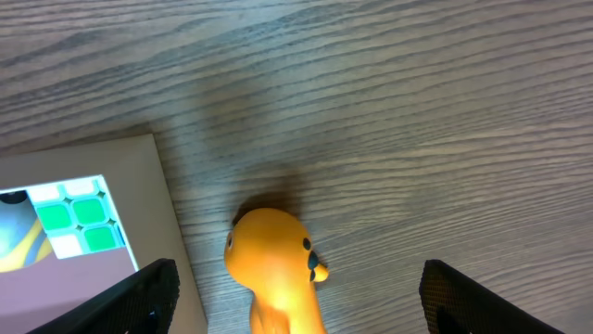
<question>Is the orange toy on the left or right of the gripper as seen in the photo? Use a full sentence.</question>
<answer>Aligning the TCP with the orange toy requires a shift to the left.</answer>
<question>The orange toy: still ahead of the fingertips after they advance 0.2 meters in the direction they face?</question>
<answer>nope</answer>
